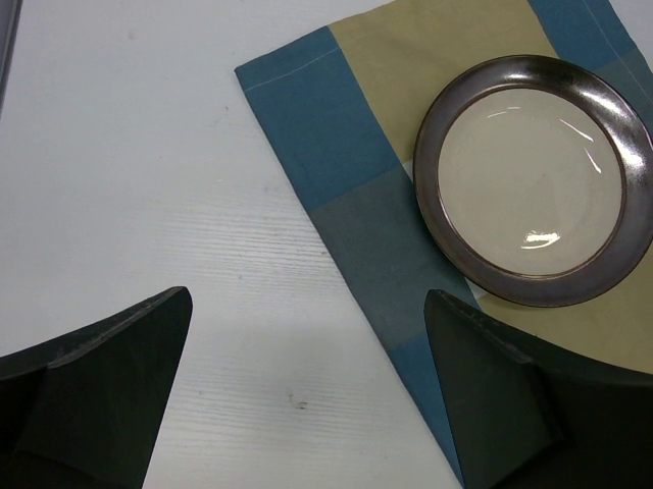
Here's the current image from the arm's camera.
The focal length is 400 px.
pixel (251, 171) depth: 13.9 in
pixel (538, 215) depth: 13.9 in
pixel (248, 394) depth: 12.9 in
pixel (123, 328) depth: 4.0 in
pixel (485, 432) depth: 3.7 in
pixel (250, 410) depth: 12.9 in
